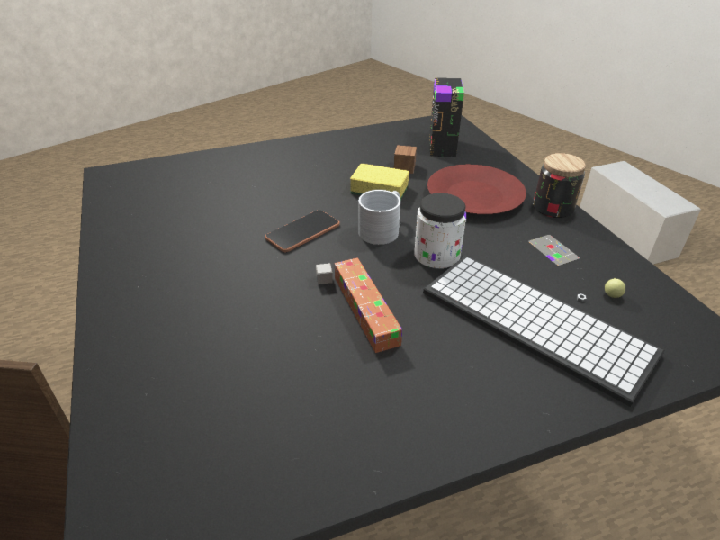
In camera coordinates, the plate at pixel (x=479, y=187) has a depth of 48 in.
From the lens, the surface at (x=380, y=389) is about 31 in away.
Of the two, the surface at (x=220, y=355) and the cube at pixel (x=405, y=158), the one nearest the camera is the surface at (x=220, y=355).
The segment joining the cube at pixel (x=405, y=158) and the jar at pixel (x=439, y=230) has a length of 15 in.
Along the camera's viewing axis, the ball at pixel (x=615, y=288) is 36 in out.
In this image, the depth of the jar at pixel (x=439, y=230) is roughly 37 in.
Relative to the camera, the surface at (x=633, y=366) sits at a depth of 31 in.
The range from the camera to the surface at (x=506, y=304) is 35 in.
